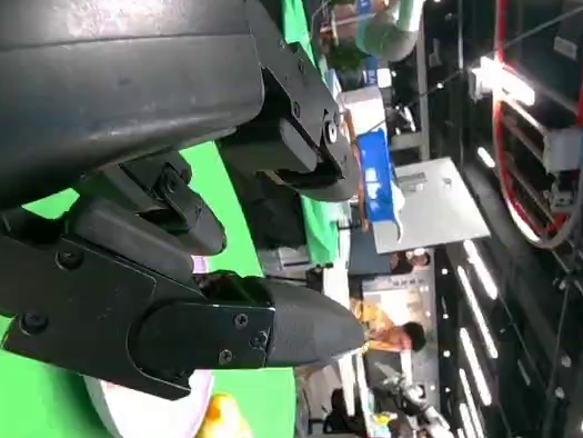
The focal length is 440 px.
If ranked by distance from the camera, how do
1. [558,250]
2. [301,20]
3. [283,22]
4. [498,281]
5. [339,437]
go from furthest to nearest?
1. [498,281]
2. [558,250]
3. [339,437]
4. [301,20]
5. [283,22]

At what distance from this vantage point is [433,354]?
5775 mm

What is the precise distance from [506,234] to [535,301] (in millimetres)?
977

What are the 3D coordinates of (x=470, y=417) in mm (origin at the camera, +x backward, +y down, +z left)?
(-5487, 2513, -2252)

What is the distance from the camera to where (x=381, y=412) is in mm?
2996

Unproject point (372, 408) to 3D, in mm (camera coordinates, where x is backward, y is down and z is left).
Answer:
(-2867, 1259, -535)

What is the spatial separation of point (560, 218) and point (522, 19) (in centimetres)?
245.8

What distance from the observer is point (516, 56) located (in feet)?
18.593

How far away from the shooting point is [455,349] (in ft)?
18.664

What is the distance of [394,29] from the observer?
152.0cm

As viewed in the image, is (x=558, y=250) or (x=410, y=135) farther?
(x=410, y=135)

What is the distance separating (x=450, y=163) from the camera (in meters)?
1.767

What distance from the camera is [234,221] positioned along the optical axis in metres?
0.627

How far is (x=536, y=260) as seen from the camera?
564.8 centimetres

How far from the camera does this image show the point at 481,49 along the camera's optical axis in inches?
233.92

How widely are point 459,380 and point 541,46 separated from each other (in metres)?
4.227

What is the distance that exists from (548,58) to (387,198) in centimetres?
538.1

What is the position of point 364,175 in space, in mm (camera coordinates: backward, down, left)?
(-1156, -114, -189)

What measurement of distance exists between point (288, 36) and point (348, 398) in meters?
1.145

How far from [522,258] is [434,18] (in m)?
3.342

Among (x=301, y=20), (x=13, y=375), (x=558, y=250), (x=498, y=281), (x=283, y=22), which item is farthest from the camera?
(x=498, y=281)

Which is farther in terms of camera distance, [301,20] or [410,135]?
[410,135]
